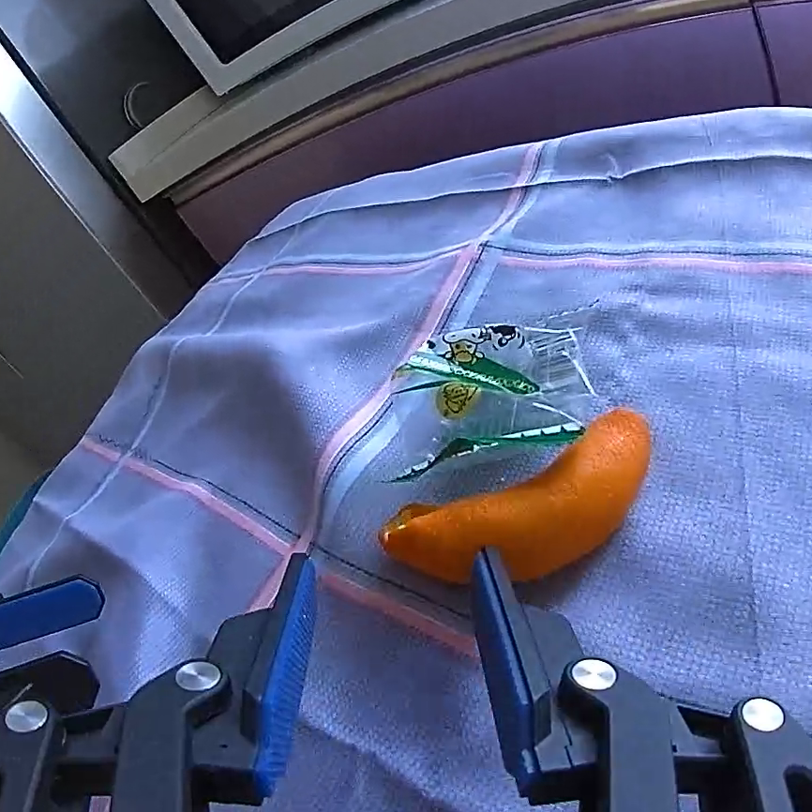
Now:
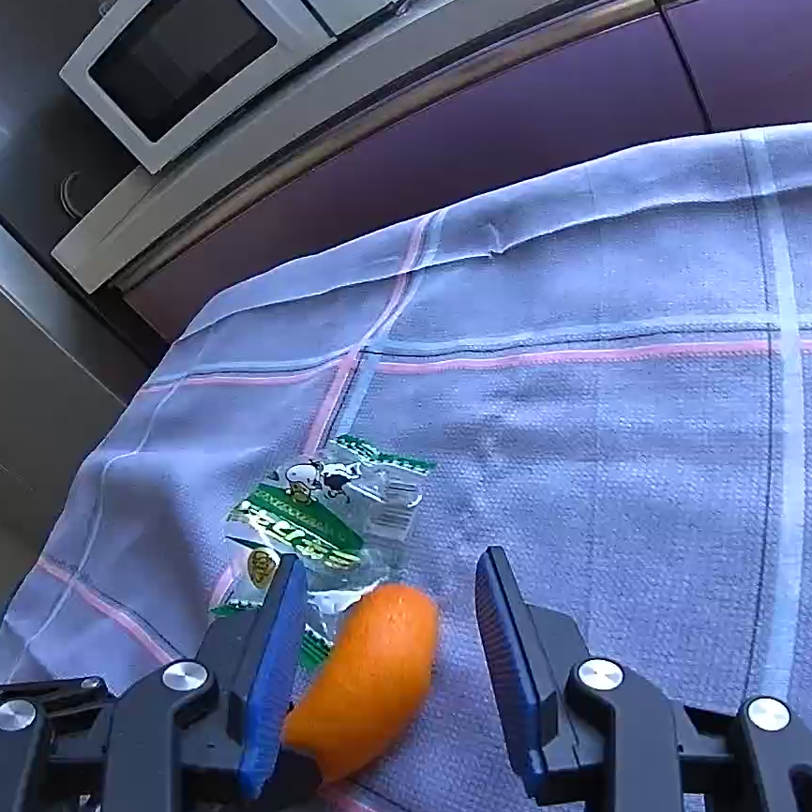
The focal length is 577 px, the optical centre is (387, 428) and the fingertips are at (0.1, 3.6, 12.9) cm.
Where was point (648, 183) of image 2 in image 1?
[763, 137]
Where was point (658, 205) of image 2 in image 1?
[773, 156]
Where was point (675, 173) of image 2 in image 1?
[788, 133]
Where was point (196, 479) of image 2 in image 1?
[295, 349]
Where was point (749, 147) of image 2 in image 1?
out of view
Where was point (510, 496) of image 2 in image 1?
[654, 370]
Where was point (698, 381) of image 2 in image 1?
out of view
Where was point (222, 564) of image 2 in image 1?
[336, 423]
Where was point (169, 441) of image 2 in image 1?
[248, 324]
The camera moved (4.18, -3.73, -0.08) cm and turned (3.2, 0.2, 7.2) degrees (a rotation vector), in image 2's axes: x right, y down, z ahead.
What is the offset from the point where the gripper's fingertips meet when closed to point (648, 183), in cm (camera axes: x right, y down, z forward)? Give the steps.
In image 1: (763, 137)
Lens distortion: too large to triangulate
Estimated depth ≈ 19.6 cm
Right of the camera ≈ 10.3 cm
Down from the camera ≈ -9.7 cm
From the fingertips = (right, down, depth) - fingertips = (10.3, -9.7, 19.6) - (0.1, 3.6, 12.9) = (10.2, -13.3, 6.7) cm
Between the fingers? no
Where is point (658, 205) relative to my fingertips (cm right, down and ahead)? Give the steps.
In image 1: (773, 156)
Lens distortion: too large to triangulate
Estimated depth ≈ 18.8 cm
Right of the camera ≈ 10.2 cm
Down from the camera ≈ -8.4 cm
From the fingertips = (right, down, depth) - fingertips = (10.2, -8.4, 18.8) - (0.1, 3.6, 12.9) = (10.1, -12.0, 5.9) cm
Between the fingers? no
